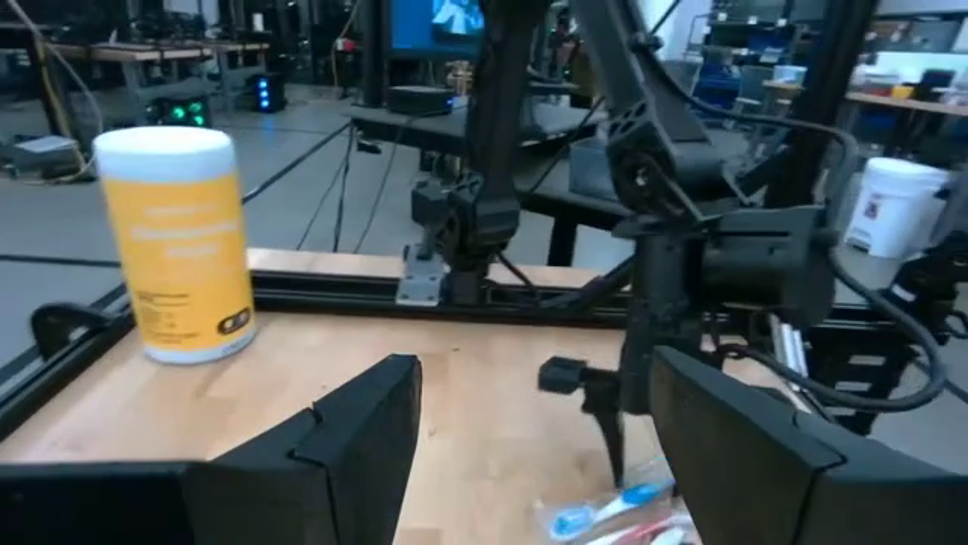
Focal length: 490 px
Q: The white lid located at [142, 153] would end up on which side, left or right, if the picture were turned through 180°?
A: right
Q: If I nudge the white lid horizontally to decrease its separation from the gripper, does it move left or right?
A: right
